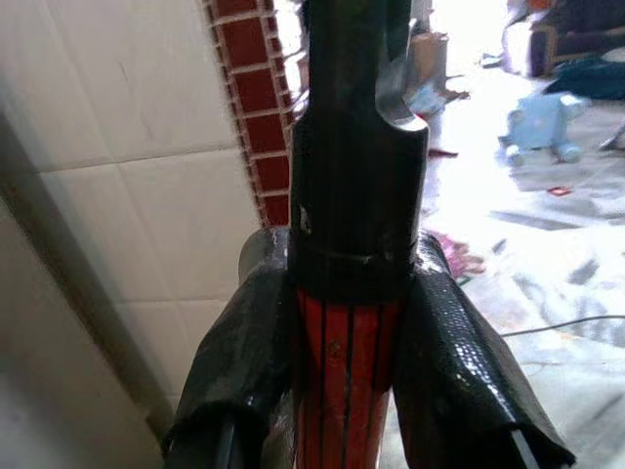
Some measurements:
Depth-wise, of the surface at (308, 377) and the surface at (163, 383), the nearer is the surface at (308, 377).
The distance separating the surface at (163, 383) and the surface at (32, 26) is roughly 58.9 centimetres.
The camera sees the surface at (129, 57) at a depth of 42.8 centimetres.
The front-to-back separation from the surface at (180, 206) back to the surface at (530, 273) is 73.5 centimetres.
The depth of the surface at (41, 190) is 56.1 centimetres.
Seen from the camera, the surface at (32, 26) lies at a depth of 43.9 centimetres.
